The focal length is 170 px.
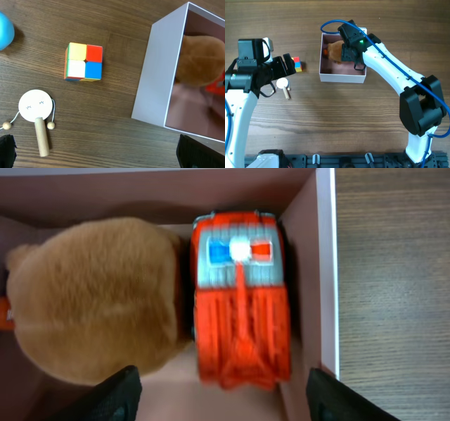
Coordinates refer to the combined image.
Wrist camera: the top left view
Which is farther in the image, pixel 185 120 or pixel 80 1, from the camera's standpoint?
pixel 185 120

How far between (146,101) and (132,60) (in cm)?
8.7

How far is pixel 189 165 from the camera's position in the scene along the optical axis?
0.284 ft

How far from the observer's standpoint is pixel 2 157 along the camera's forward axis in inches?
3.07

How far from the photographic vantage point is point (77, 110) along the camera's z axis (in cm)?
28.4

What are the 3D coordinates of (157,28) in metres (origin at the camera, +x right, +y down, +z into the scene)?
(0.084, -0.105, 0.325)

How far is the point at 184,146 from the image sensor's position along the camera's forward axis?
0.301ft

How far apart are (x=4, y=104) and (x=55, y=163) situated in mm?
124

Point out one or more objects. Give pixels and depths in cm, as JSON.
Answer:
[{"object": "wooden rattle drum", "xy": [36, 110], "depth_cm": 25.1}, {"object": "container", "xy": [151, 78], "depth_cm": 29.3}]

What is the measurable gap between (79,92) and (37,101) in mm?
69

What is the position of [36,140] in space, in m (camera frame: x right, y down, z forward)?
(-0.121, 0.090, 0.258)

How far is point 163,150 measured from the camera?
0.34 metres

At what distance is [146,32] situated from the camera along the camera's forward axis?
1.125 ft

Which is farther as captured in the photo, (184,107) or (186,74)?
(184,107)

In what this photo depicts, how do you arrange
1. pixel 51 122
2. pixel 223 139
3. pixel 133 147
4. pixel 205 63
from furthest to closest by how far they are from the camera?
1. pixel 223 139
2. pixel 133 147
3. pixel 205 63
4. pixel 51 122

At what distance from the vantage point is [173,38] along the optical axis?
0.897 ft

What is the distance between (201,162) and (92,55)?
0.20 meters

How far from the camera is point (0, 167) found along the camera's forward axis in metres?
0.08
